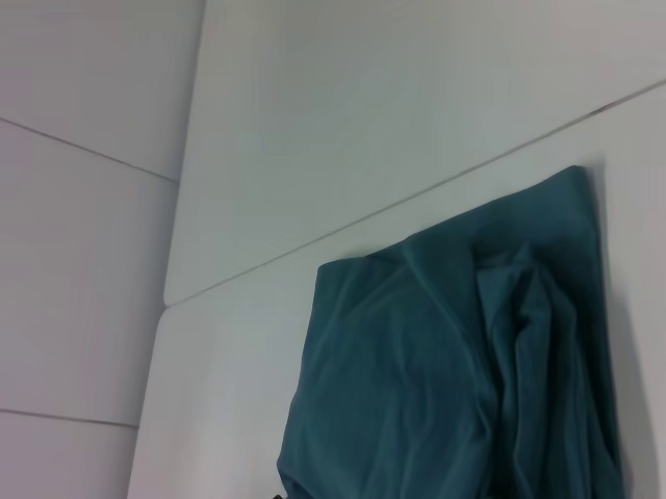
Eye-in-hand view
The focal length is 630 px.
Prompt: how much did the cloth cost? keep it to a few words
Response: can't tell from the photo

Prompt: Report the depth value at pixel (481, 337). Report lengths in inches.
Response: 15.0 inches.

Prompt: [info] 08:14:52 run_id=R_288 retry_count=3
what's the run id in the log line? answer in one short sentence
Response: the run id is R_288.

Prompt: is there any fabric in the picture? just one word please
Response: yes

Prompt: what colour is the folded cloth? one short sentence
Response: the cloth is a dark teal colour.

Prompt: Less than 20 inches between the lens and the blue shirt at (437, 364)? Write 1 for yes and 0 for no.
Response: 1

